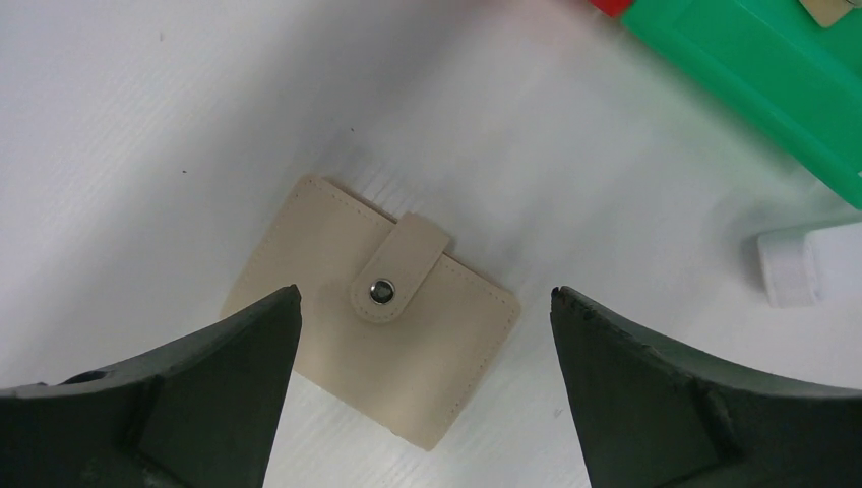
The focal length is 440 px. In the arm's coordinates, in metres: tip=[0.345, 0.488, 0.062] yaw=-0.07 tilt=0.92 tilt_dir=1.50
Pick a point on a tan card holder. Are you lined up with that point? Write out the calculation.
Tan card holder: at (408, 320)
Spot straight below the gripper: (425, 288)
Offset right in the picture ≈ -0.007 m
Offset up in the picture ≈ -0.015 m
Picture right, in the arm's axes = (cos(yaw), sin(yaw)) = (cos(-0.07), sin(-0.07)) = (0.998, -0.070)
Picture up, in the arm's axes = (-sin(yaw), cos(yaw)) = (0.070, 0.998)
Move = offset right · picture right + offset up · picture up = -0.007 · (0.998, -0.070) + (-0.015) · (0.070, 0.998) = (-0.008, -0.014) m
Goal = tip + move = (0.345, 0.488) + (-0.008, -0.014) = (0.337, 0.474) m
Length of the move = √((-0.008)² + (-0.014)²) = 0.016 m
Lined up (within 0.02 m)? 0.016 < 0.02, so yes
